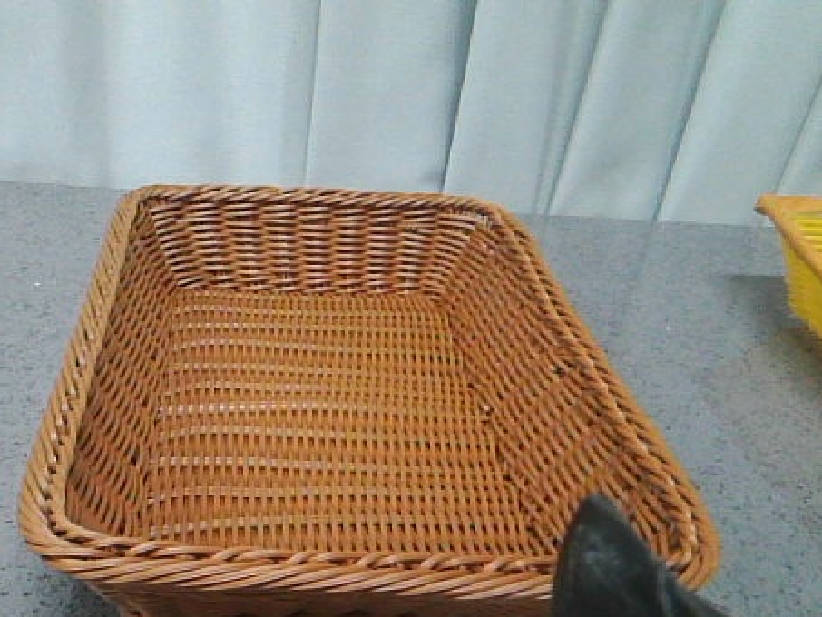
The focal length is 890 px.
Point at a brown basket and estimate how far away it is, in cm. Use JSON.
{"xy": [338, 412], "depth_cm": 45.7}
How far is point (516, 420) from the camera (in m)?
0.437
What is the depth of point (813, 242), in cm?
60.4
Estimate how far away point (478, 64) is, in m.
0.679
